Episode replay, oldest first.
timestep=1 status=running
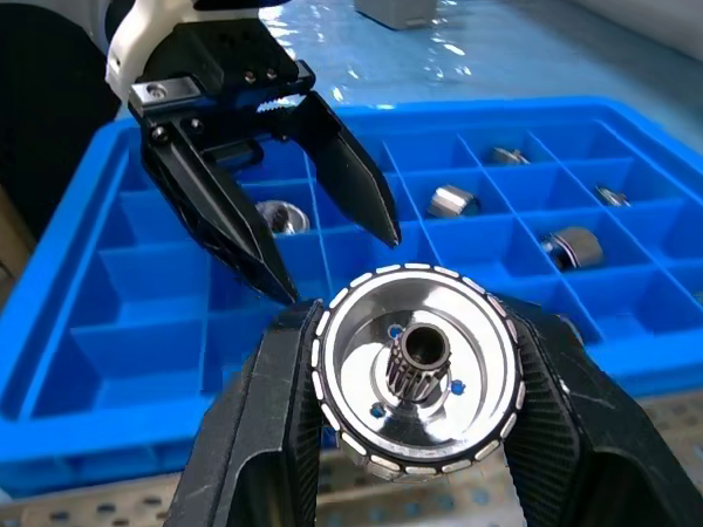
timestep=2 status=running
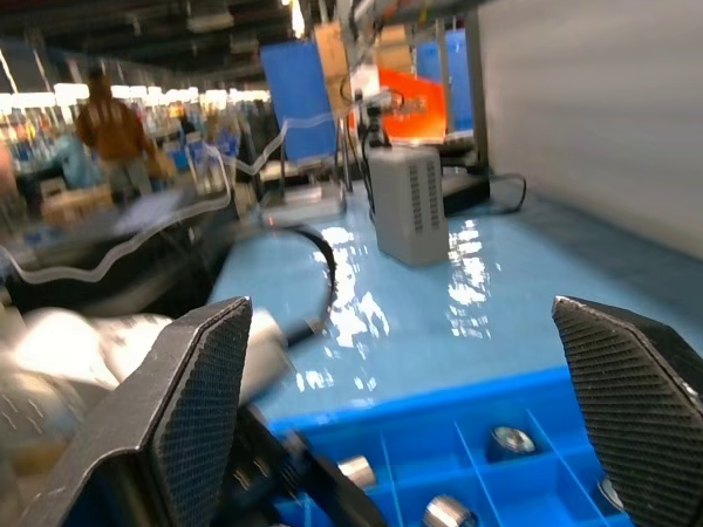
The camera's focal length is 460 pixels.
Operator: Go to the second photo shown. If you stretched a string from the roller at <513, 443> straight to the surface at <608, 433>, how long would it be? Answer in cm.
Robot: Roughly 24.8 centimetres.
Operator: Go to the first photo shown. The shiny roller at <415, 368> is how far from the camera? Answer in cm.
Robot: The depth is 7.2 centimetres.
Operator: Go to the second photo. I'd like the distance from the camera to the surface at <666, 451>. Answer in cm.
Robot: 6.9 centimetres.
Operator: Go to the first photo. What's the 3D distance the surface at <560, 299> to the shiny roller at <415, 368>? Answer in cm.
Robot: Around 17.2 centimetres.
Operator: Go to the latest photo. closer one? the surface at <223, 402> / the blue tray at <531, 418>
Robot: Going with the surface at <223, 402>.
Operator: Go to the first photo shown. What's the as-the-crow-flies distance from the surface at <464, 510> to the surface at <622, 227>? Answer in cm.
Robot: 17.3 centimetres
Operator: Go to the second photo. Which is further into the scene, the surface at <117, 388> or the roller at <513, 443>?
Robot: The roller at <513, 443> is the more distant one.
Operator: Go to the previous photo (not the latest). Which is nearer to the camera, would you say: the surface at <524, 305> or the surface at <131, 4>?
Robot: That's the surface at <524, 305>.
